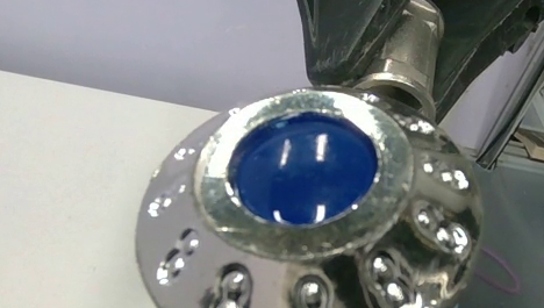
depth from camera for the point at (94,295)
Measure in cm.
59.4 centimeters
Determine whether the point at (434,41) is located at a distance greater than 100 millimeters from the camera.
yep
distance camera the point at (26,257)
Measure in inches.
24.4 inches
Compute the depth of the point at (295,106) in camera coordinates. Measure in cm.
7.2 centimeters
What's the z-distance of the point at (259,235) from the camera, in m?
0.061 meters
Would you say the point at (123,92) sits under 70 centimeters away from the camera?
nope
